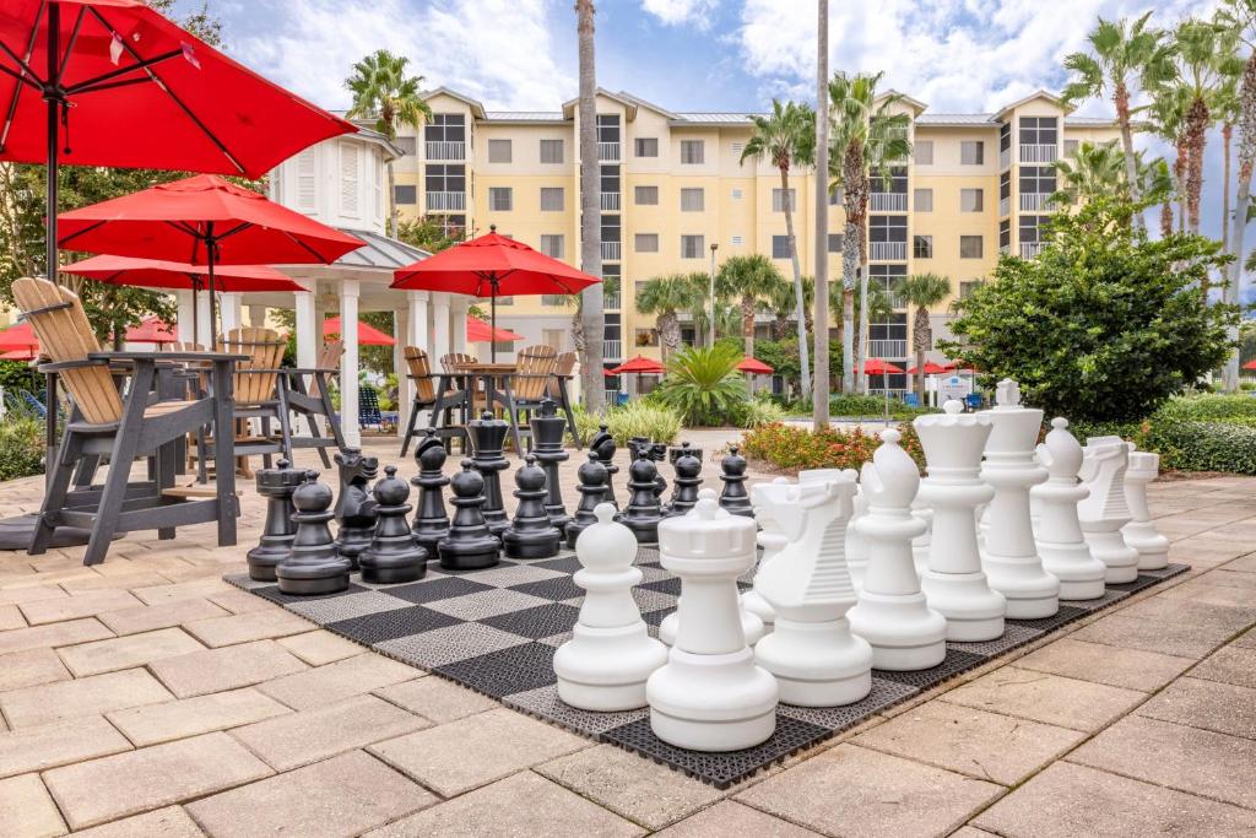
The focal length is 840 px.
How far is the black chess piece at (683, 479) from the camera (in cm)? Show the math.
Edges: (686, 442), (682, 514)
True span ~ 34.8 cm
Span in pixels = sqrt((686 - 682)**2 + (514 - 442)**2) = 72 px
Distance from the camera = focal length * true span / span in pixels = 840 * 34.8 / 72 = 406.0 cm
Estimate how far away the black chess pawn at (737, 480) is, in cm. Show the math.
Edges: (733, 445), (742, 516)
True span ~ 35.0 cm
Span in pixels = sqrt((742 - 733)**2 + (516 - 445)**2) = 72 px
Distance from the camera = focal length * true span / span in pixels = 840 * 35.0 / 72 = 408.3 cm
